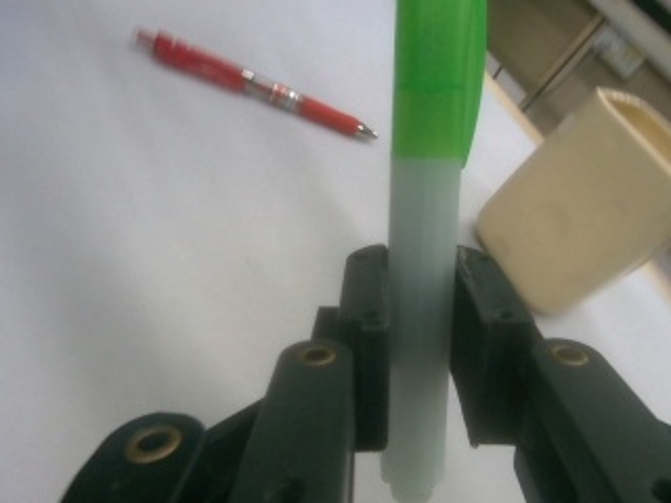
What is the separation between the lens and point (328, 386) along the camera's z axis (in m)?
0.062

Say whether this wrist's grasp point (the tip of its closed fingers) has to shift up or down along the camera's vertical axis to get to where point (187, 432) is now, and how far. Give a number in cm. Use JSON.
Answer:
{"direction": "down", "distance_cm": 1.6}

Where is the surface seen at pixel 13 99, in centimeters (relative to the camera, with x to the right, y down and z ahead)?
(-13.1, -6.3, 19.9)

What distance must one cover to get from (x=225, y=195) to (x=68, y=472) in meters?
0.125

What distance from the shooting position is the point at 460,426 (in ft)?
0.648

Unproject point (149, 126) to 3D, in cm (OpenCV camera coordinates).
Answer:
(-8.7, -5.9, 22.4)

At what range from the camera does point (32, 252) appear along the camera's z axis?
6.45 inches

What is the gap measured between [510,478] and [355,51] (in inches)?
13.01

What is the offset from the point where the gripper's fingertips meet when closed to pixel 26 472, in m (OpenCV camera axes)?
(-0.100, 0.052, 0.017)

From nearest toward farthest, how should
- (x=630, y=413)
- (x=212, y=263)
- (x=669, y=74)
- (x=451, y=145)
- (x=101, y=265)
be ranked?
(x=630, y=413)
(x=451, y=145)
(x=101, y=265)
(x=212, y=263)
(x=669, y=74)

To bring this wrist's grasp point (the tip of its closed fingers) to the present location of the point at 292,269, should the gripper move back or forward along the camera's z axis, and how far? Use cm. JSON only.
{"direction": "forward", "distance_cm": 9.8}

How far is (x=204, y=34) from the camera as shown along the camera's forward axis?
29.1cm

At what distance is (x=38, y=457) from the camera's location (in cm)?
13.1

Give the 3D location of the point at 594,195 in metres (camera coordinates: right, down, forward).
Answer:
(0.134, -0.029, 0.223)

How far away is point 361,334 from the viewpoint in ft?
0.237

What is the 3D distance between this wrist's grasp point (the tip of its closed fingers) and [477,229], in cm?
20.5

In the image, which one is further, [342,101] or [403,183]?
[342,101]

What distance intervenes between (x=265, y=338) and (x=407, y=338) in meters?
0.105

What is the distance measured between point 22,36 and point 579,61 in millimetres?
1594

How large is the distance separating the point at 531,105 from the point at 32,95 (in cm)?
166.1

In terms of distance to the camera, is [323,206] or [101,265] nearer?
[101,265]

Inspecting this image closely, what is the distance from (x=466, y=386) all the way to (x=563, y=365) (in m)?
0.020

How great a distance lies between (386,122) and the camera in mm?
332

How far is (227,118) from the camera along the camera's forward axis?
0.829 ft

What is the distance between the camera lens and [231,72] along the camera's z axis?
26.7 cm

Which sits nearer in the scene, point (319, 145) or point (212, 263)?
point (212, 263)

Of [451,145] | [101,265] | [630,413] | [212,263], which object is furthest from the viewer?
[212,263]
